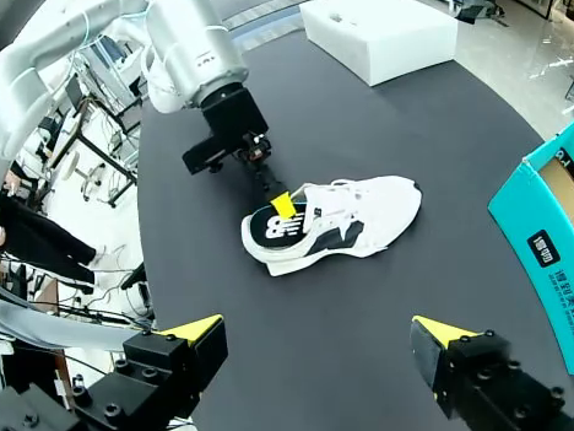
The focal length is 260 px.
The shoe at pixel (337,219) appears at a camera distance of 352 mm.
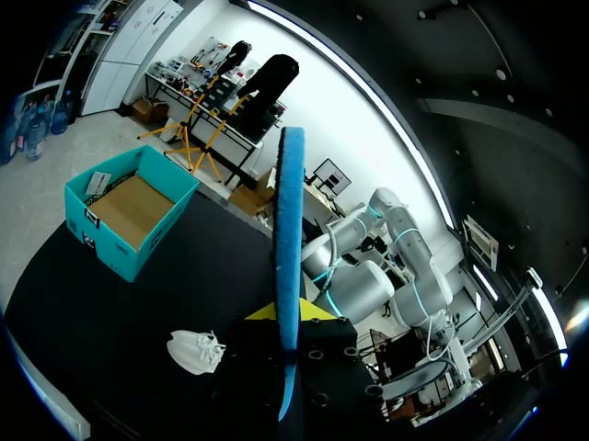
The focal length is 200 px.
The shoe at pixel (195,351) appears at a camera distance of 331 mm.
